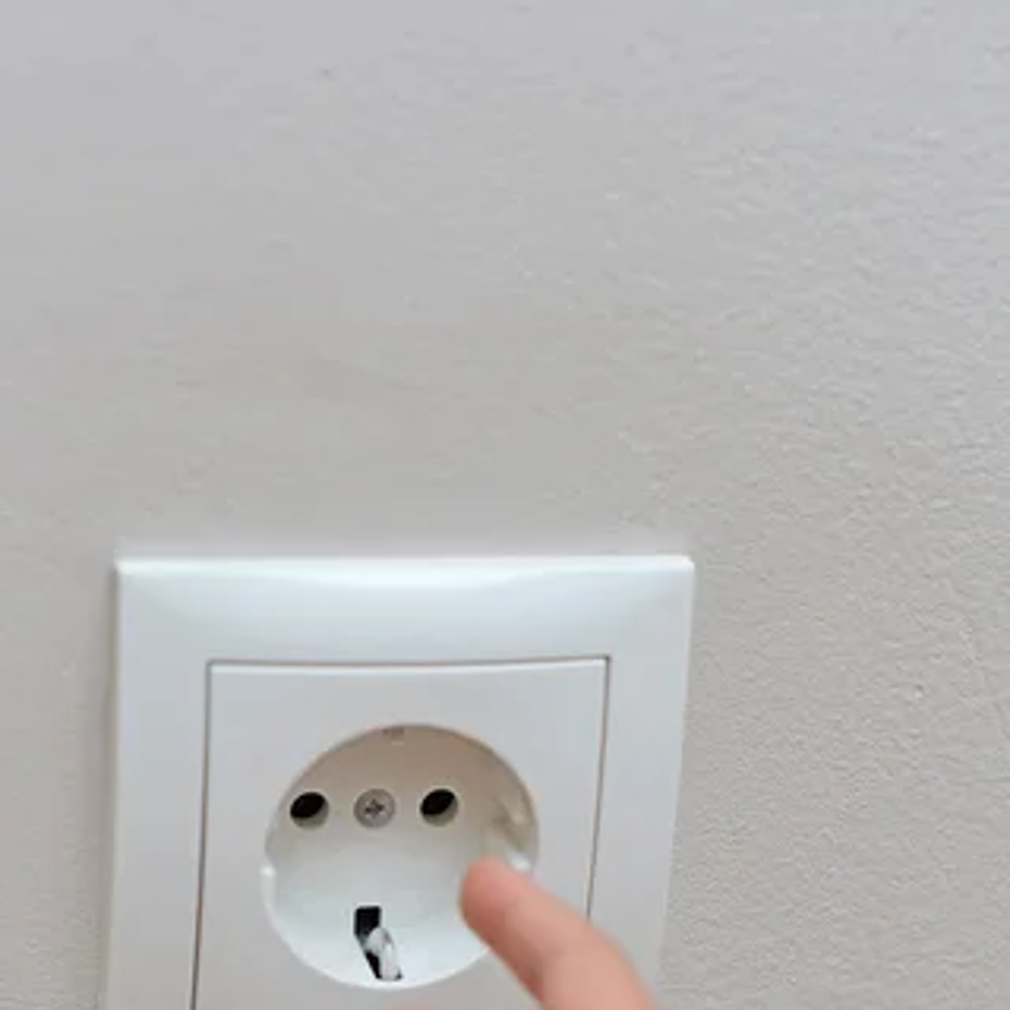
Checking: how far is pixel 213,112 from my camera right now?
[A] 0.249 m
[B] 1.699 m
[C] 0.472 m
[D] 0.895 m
[C]

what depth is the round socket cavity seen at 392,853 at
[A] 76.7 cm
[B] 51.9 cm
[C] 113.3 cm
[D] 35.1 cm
[B]

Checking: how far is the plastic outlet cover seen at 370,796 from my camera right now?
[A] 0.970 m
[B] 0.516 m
[B]

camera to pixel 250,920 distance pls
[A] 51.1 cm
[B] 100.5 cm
[A]

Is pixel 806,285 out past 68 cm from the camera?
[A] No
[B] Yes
[A]

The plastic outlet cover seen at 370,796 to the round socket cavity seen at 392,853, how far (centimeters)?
0.9 cm

